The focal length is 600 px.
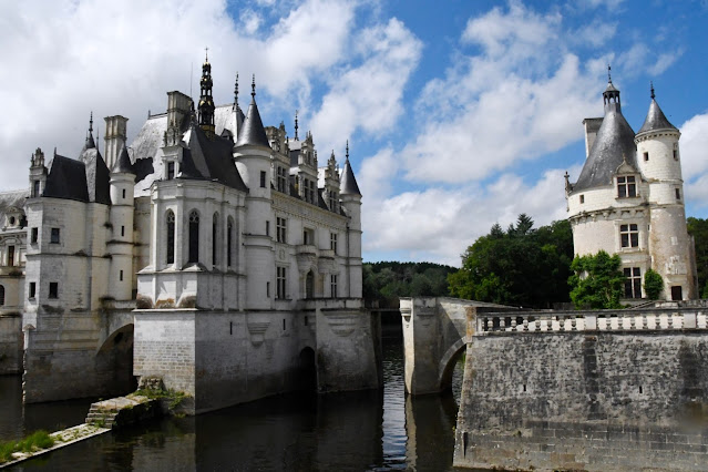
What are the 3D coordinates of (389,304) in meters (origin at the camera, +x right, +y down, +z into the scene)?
(2.27, 4.36, 38.41)

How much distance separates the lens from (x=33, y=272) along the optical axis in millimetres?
31922

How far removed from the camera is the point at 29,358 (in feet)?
103

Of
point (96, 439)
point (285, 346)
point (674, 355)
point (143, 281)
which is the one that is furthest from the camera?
point (285, 346)

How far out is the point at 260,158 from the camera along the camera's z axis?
1287 inches

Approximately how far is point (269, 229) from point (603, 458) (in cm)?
2168

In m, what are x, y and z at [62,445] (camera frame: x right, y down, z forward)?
(-10.43, 7.52, 21.48)

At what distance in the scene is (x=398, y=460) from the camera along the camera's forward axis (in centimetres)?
2025

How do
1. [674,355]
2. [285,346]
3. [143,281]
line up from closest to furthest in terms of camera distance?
[674,355] → [143,281] → [285,346]

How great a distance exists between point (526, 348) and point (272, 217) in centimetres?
1909

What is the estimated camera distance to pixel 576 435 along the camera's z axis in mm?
17297

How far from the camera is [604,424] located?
17141mm

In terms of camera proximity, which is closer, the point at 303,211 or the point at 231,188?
the point at 231,188

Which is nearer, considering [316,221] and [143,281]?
[143,281]

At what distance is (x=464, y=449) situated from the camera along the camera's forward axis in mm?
18250

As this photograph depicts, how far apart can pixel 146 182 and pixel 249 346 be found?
460 inches

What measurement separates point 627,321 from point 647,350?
3.47 ft

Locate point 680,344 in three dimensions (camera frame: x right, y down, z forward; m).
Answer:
(9.54, 3.15, 17.52)

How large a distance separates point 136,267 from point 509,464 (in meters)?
24.5

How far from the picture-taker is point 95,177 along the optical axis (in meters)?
34.1

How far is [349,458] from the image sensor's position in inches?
814

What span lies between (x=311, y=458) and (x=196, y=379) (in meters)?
8.57

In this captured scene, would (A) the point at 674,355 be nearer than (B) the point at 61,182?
Yes
